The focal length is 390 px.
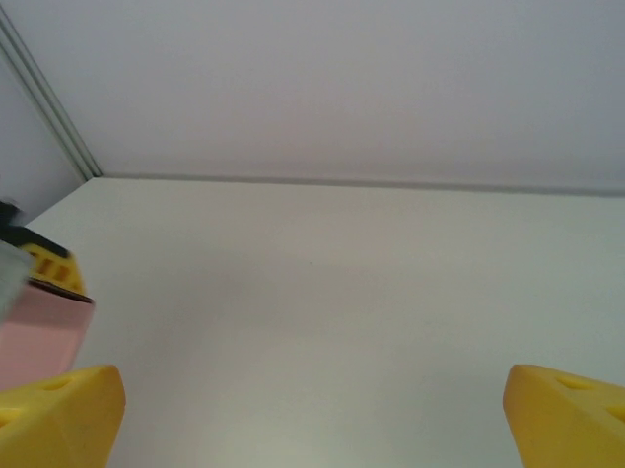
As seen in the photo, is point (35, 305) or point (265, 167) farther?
point (265, 167)

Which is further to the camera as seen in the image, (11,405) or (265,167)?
(265,167)

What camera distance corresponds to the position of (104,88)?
719 millimetres

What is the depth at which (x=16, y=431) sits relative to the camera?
62 mm

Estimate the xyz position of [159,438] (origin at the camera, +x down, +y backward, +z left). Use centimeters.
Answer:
(18.2, -33.9, 13.6)

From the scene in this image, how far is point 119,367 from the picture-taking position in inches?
16.24

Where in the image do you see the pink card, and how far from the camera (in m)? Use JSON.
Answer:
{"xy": [36, 333], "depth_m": 0.226}

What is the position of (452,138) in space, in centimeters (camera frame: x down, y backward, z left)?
(-13.6, -54.4, -20.0)

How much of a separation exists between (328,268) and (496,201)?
0.24 m

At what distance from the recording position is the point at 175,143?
2.461ft

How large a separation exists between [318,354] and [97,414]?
1.002 feet

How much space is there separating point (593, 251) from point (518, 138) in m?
0.19

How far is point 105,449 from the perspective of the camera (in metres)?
0.09

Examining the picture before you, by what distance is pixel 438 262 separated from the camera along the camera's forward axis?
1.422 feet

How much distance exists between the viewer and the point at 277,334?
404 millimetres

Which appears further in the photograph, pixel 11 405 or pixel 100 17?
pixel 100 17

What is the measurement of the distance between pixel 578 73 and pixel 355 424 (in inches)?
17.81

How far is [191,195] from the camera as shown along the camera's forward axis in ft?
2.24
